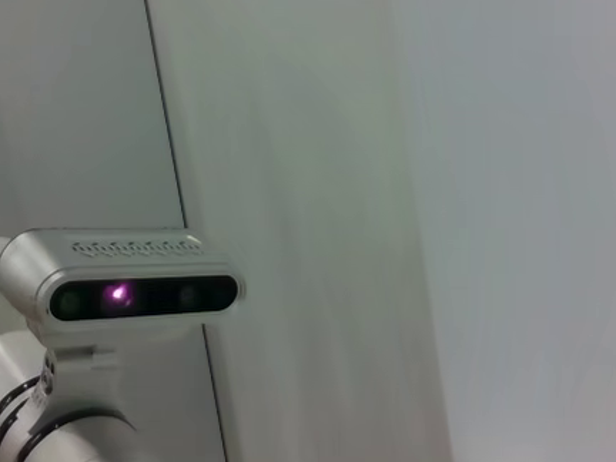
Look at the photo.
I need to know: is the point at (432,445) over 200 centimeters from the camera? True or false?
False.

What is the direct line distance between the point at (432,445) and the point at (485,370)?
42.0 centimeters.

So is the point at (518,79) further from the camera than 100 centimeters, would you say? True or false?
False.

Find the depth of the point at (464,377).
85.8 centimeters.

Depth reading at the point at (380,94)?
118.5 centimeters.

